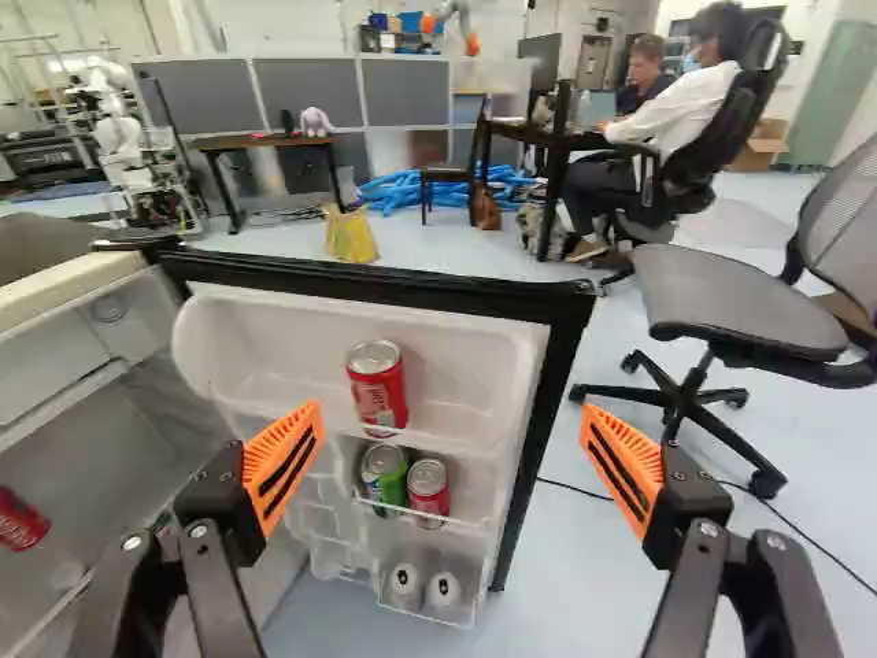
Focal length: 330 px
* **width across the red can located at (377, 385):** 2.2 inches
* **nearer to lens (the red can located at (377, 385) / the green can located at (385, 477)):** the red can
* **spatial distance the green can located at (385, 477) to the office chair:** 34.2 inches
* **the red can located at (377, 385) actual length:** 3.7 inches
